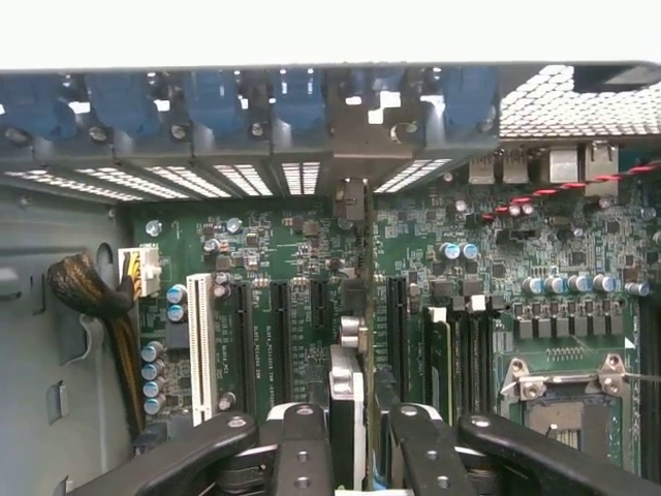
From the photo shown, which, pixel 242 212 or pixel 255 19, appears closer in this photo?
pixel 255 19

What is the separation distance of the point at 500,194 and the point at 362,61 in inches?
6.90

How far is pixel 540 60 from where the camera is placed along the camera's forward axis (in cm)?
6.9

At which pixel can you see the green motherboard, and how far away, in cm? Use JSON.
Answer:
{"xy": [259, 259], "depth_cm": 21.5}

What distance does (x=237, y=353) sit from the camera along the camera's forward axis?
215 millimetres

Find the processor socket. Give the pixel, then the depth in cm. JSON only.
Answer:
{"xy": [563, 397], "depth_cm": 22.3}

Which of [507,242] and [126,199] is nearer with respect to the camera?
[126,199]

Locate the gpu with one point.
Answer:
[348,385]

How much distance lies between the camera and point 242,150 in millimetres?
107

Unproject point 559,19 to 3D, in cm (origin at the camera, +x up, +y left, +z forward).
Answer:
(3.9, -3.9, 6.8)

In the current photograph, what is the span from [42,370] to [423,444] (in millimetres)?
138

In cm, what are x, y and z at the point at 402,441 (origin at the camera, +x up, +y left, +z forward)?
(-4.4, -1.7, 9.4)

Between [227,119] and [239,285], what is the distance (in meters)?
0.123

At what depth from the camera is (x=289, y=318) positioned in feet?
0.706

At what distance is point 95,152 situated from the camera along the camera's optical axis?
0.105 meters

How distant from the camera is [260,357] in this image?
216mm

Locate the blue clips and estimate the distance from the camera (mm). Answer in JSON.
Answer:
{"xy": [301, 103], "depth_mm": 95}

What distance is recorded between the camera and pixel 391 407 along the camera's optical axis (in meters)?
0.117

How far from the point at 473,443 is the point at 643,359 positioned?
0.633 ft

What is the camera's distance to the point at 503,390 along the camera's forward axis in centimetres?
22.2

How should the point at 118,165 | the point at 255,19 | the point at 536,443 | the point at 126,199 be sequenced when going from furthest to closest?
1. the point at 126,199
2. the point at 118,165
3. the point at 536,443
4. the point at 255,19
